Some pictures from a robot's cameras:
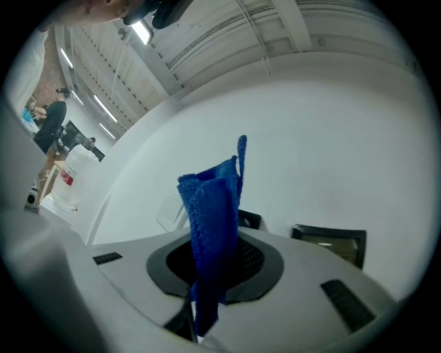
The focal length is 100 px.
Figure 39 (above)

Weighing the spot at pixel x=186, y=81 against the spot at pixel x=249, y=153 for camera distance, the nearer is the spot at pixel x=249, y=153.
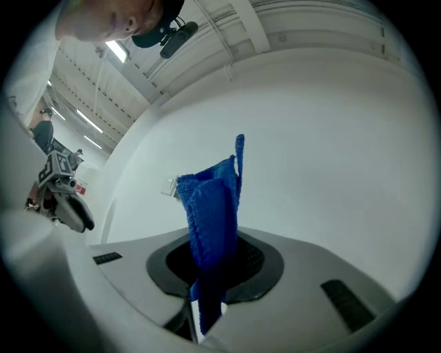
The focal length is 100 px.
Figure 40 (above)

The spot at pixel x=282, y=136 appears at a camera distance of 0.277 meters.
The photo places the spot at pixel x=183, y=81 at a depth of 1.344 meters.
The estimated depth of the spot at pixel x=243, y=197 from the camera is 0.248 meters.
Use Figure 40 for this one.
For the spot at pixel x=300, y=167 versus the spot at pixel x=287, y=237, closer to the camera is the spot at pixel x=287, y=237.
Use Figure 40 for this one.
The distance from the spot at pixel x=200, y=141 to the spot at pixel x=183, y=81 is 1.749 meters.
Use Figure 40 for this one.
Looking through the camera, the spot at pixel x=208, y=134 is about 0.470 meters away.
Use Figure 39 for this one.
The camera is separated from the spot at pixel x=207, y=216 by 0.066 meters.
